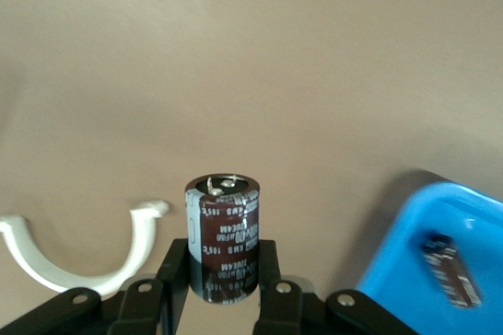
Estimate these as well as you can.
Judging by the image, how wide do you think the upright dark brown capacitor at [224, 216] is (cm)? Digits only. 2.9
Depth of the white curved clip at [82, 279] from the viewer (cm)? Digits only. 39.9
Could you tell me how far apart the white curved clip at [82, 279] and the upright dark brown capacitor at [224, 216] really are (cm)? Digits only. 34.3
Length of the upright dark brown capacitor at [224, 216] (longest side) (cm)? Digits only. 5.2
